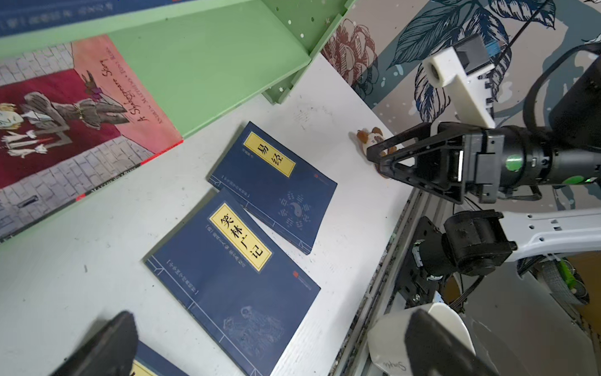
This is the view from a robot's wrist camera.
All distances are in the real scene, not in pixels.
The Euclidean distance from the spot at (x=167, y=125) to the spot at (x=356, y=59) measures 64.4 cm.
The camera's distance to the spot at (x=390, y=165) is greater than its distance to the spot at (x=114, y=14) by 20.1 cm.
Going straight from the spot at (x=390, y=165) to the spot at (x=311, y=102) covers 36.1 cm.
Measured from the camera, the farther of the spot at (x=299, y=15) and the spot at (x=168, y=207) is the spot at (x=299, y=15).
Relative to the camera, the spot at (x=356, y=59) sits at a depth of 76.8 cm.
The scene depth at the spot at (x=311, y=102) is 62.3 cm.
